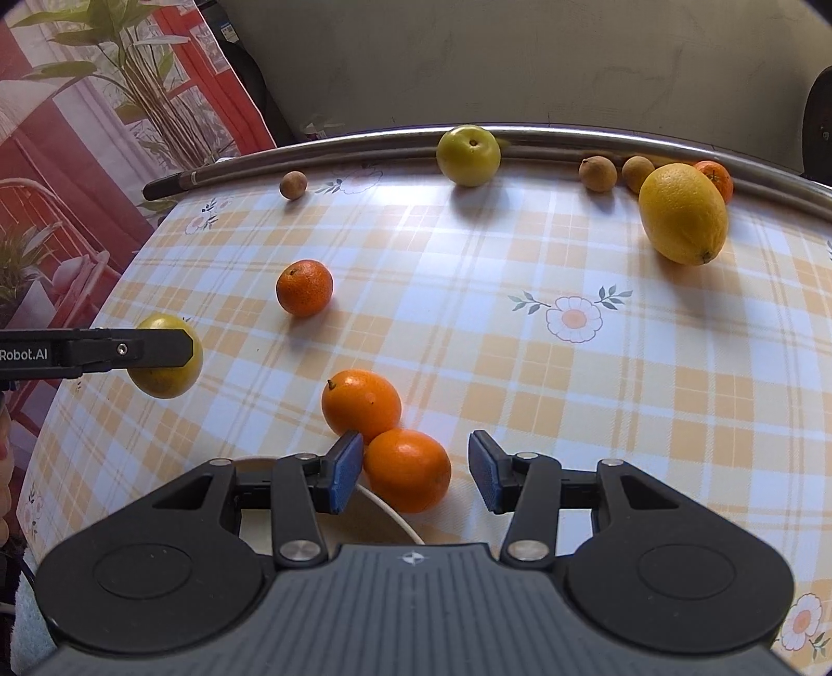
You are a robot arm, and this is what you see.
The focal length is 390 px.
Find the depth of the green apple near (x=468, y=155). 247 mm
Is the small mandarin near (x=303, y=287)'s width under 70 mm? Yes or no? yes
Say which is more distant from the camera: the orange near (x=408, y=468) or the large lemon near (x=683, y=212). the large lemon
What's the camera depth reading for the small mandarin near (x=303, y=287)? 229 mm
